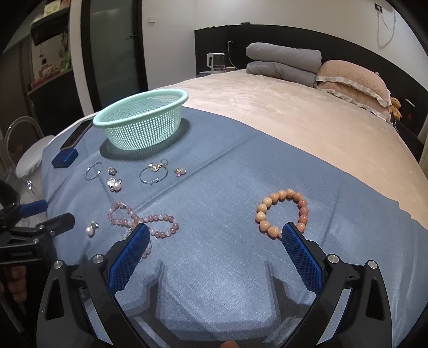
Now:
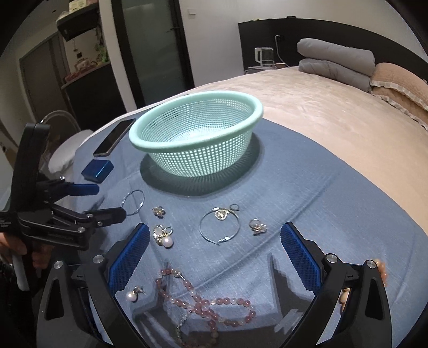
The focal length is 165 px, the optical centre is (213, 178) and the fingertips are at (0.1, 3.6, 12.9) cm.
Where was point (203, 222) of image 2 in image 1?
[142, 173]
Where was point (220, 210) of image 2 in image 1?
[154, 165]
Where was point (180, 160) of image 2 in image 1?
[127, 133]
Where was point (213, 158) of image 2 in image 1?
[150, 130]
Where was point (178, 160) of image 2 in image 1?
[125, 133]
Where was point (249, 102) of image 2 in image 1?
[179, 94]
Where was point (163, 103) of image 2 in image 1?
[118, 102]
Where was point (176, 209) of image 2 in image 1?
[124, 168]
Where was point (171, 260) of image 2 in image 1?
[119, 198]
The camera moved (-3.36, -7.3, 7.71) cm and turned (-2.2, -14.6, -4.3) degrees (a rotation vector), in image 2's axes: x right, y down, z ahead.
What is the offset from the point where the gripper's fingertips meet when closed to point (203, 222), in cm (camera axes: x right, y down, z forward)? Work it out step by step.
In image 1: (142, 173)
Lens distortion: small
Corrected for the turn = (142, 173) rotated by (2.2, 14.6, 4.3) degrees = (188, 164)
Disparity in y = 164 - 222 = -58 px
Pixels from centre = 164 - 178 = -14 px
Depth = (focal length · move down - pixels from centre · move ahead) / disparity = (165 · (-7.3) - (-14) · 7.71) / (-58) = (-1204.5 - (-107.94)) / (-58) = -1096.56 / (-58) = 18.9 cm
Right of the camera ≈ -1.2 cm
Down from the camera ≈ 5.2 cm
From the fingertips = (right, down, depth) - fingertips = (-1.2, 5.2, 18.9) - (0.1, 3.6, 12.9) = (-1.3, 1.6, 6.0) cm
Is that point where the fingertips would close? no
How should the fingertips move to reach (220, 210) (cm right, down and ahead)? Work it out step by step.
In image 1: (154, 165)
Lens distortion: small
Corrected for the turn = (154, 165) rotated by (2.2, 14.6, 4.3) degrees = (199, 157)
Disparity in y = 157 - 210 = -53 px
Pixels from centre = 157 - 178 = -21 px
Depth = (focal length · move down - pixels from centre · move ahead) / disparity = (165 · (-7.3) - (-21) · 7.71) / (-53) = (-1204.5 - (-161.91)) / (-53) = -1042.59 / (-53) = 19.7 cm
Right of the camera = (x - centre x) · depth / focal length = (220 - 213) · 19.7 / 165 = 0.8 cm
Down from the camera = (y - centre y) · depth / focal length = (210 - 178) · 19.7 / 165 = 3.8 cm
From the fingertips = (right, down, depth) - fingertips = (0.8, 3.8, 19.7) - (0.1, 3.6, 12.9) = (0.7, 0.2, 6.8) cm
Is that point where the fingertips would close? no
